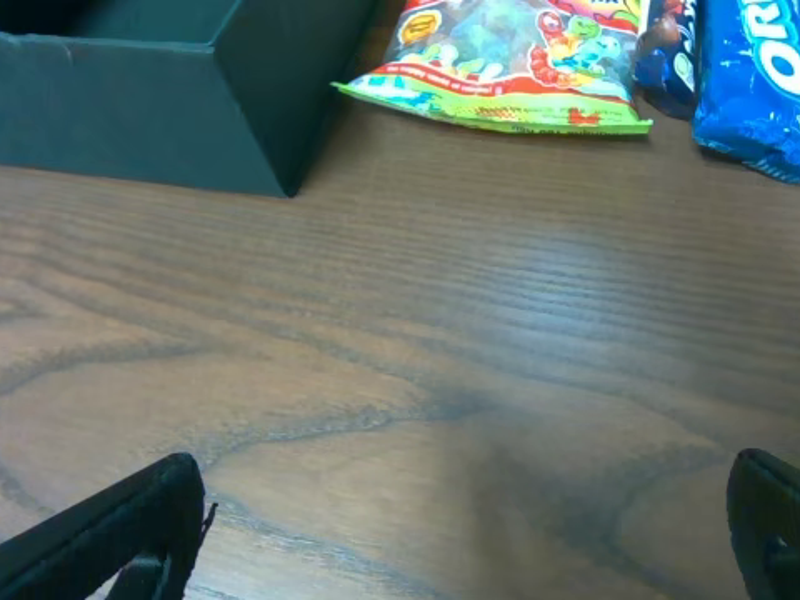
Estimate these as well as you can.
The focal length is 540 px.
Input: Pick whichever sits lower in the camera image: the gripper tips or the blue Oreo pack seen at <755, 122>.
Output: The gripper tips.
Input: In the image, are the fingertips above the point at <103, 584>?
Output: Yes.
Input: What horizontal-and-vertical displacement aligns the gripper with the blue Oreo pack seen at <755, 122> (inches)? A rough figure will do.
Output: 5 inches right / 2 inches up.
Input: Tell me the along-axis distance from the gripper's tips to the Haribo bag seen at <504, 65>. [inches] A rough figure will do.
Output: 8 inches.
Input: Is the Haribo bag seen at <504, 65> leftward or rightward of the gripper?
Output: Right.
